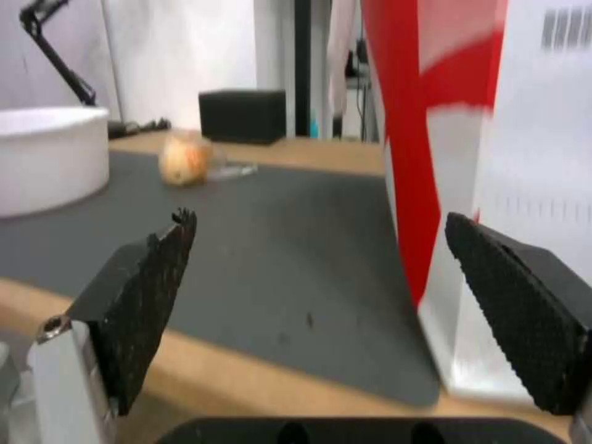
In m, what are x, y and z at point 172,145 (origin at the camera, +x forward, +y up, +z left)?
(0.514, 0.099, 0.215)

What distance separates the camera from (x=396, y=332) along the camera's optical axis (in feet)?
0.821

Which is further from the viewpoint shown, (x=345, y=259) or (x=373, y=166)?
(x=373, y=166)

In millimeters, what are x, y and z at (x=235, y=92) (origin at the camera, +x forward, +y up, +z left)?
(781, 252, 163)

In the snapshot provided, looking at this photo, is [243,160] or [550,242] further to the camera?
[243,160]

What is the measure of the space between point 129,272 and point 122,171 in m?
0.629

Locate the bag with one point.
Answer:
[494, 154]

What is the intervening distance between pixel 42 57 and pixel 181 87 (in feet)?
1.773

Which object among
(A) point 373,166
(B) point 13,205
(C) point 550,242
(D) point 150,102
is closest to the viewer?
(C) point 550,242

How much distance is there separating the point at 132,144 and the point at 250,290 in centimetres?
67.9

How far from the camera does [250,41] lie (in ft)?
2.762

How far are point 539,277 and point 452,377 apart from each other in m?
0.141

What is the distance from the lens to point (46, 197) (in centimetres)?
44.0

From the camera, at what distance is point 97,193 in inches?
20.59

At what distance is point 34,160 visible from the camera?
1.351ft

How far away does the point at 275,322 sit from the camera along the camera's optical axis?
0.264 meters

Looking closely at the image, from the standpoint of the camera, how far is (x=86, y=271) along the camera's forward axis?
33.7 cm

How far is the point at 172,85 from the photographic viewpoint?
95.4 cm
